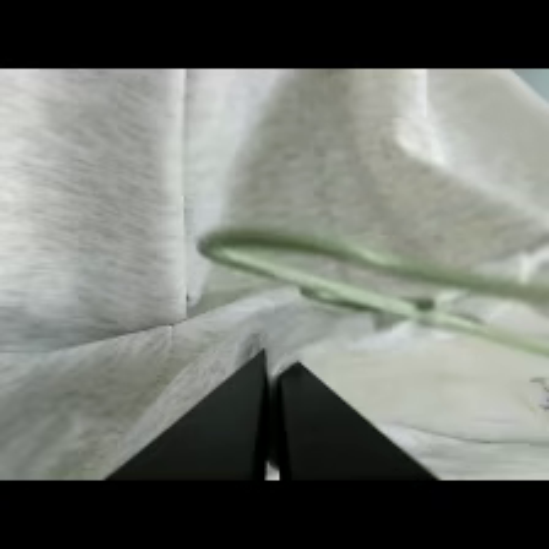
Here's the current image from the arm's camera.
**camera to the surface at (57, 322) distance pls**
0.267 m

